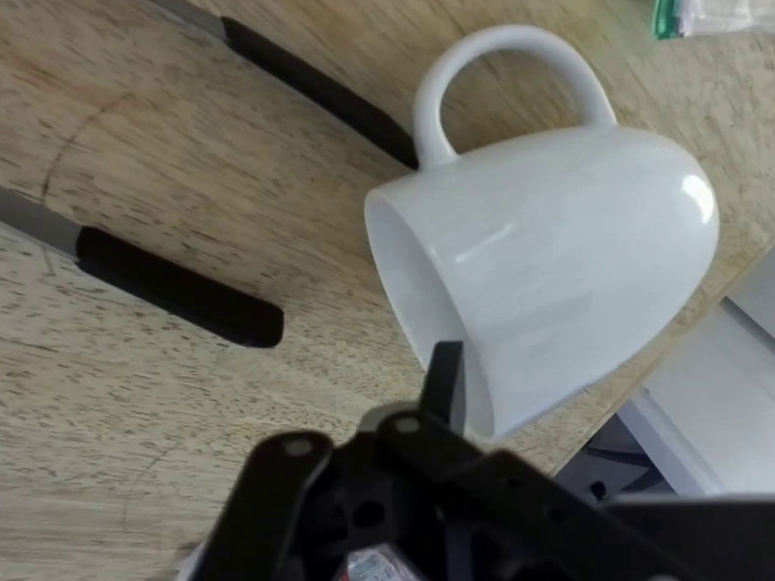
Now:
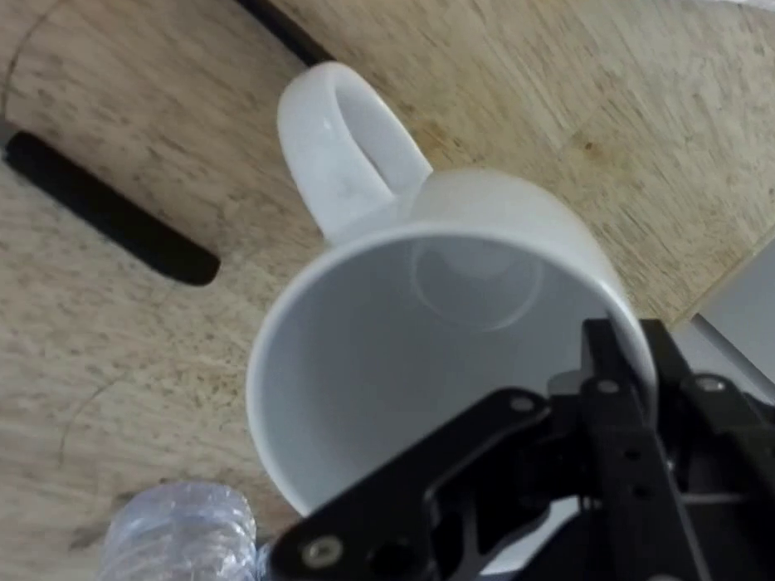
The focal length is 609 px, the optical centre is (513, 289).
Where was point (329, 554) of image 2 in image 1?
on the gripper
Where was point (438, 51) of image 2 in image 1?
[455, 113]
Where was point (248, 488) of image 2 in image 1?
hidden
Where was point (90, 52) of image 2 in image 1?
[118, 165]
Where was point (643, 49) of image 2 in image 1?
[655, 82]
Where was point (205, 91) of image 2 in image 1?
[232, 184]
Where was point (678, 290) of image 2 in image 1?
[694, 293]
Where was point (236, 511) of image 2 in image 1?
hidden
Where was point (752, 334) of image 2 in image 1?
[759, 300]
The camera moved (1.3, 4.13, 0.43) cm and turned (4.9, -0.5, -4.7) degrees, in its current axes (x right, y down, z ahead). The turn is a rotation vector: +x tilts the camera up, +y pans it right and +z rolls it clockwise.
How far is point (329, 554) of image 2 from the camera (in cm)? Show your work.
Same point in image 1: it moves with the camera, so can't triangulate
Depth ≈ 8.3 cm
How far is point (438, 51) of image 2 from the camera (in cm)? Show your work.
Same point in image 1: (455, 113)
Lens distortion: small
Corrected for the turn = (455, 113) rotated by (-4.9, 0.5, 4.7) degrees = (474, 164)
Shift in y = 164 - 51 = 113 px
Pixels from centre = 164 - 289 = -125 px
Depth = (focal length × move down - pixels from centre × move ahead) / shift = (609 × 4.13 - (-125) × 0.43) / 113 = (2515.17 - (-53.75)) / 113 = 2568.92 / 113 = 22.7 cm
